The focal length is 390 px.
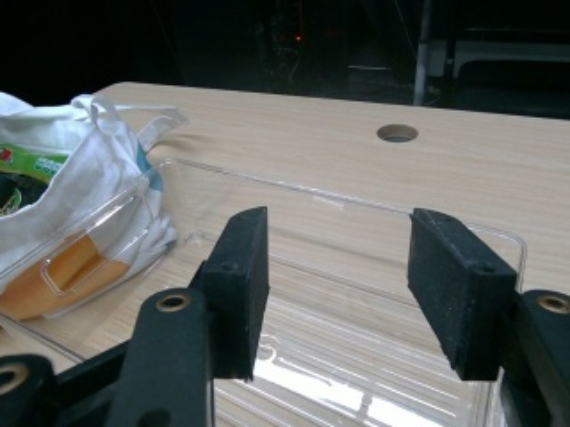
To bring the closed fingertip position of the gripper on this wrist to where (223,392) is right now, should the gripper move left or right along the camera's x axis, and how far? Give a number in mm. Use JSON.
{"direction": "left", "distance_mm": 52}

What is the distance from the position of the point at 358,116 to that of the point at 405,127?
0.219ft

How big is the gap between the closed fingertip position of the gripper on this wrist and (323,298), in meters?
0.18

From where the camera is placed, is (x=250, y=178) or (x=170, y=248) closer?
(x=250, y=178)

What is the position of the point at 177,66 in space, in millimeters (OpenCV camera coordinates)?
(-458, -630, 1679)

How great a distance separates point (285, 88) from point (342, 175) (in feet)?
5.43

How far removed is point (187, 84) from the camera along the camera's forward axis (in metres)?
1.70

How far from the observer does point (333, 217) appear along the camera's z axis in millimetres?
351

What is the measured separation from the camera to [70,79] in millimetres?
1306

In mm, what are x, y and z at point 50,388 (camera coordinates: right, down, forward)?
(-34, 26, 58)

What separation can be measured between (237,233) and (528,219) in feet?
1.05

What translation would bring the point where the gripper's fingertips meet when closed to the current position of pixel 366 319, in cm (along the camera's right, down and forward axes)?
(4.1, 6.6, 15.0)

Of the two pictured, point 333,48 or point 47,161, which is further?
point 333,48

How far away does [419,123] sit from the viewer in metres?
0.48

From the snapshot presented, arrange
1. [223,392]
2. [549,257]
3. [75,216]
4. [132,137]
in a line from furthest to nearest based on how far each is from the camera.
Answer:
[132,137] → [549,257] → [75,216] → [223,392]

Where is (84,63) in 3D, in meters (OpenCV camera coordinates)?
(-0.675, -0.509, 1.339)

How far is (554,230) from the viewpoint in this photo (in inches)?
12.03

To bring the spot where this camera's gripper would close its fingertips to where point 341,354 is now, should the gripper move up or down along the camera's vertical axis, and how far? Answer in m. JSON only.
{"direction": "down", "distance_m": 0.083}

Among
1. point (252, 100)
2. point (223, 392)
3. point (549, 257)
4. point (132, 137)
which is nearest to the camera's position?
point (223, 392)

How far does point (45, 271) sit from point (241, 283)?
24.1cm

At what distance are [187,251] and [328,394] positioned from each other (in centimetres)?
17.4

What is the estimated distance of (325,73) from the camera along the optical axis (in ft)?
5.55

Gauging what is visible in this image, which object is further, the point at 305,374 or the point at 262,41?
the point at 262,41

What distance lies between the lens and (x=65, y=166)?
0.26m

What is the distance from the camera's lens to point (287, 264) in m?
0.31

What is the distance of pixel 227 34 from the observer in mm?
1551

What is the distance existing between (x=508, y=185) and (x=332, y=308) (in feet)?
0.73
